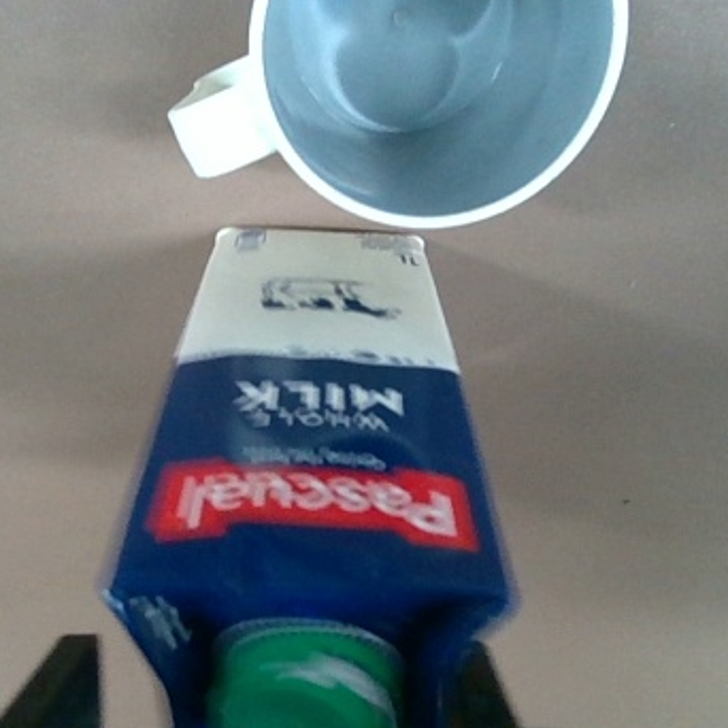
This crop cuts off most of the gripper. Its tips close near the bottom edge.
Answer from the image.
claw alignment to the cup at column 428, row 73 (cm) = right: 4.4 and up: 15.6
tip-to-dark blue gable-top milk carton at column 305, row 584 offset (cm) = right: 0.7, up: 3.5 and back: 3.2
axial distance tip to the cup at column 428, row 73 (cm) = 11.8
